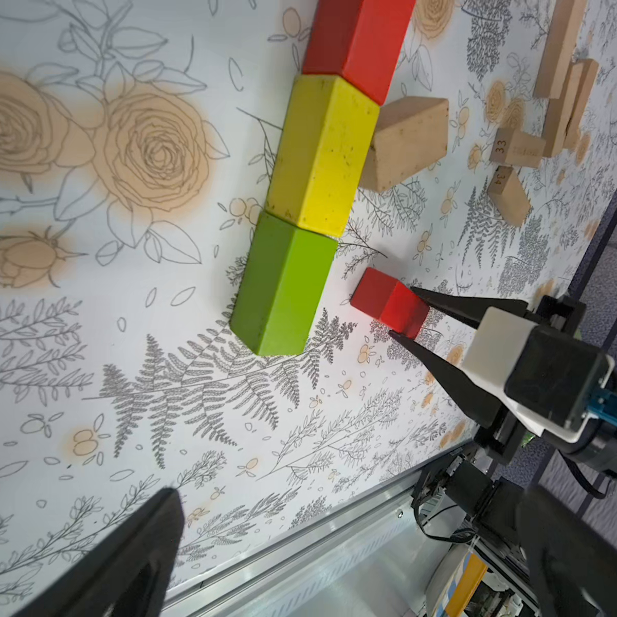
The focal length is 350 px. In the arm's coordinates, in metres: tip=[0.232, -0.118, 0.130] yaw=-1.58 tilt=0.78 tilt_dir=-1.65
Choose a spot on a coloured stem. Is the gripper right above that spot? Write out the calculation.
Coloured stem: pixel (322, 155)
Spot straight below the gripper: (177, 329)
Gap right in the image ≈ 0.064 m
Gap up in the image ≈ 0.071 m
Image right, in the arm's axes = (cos(yaw), sin(yaw)) = (cos(-1.58), sin(-1.58)) = (-0.009, -1.000)
Image up, in the arm's axes = (-sin(yaw), cos(yaw)) = (1.000, -0.009)
Move = gap right * image right + gap up * image up = 0.064 * (-0.009, -1.000) + 0.071 * (1.000, -0.009) = (0.070, -0.065) m
New position = tip + move = (0.232, -0.118) + (0.070, -0.065) = (0.302, -0.183) m
Length of the move = sqrt(0.070^2 + (-0.065)^2) = 0.096 m
Lined up (within 0.02 m)? 0.096 >= 0.02, so no
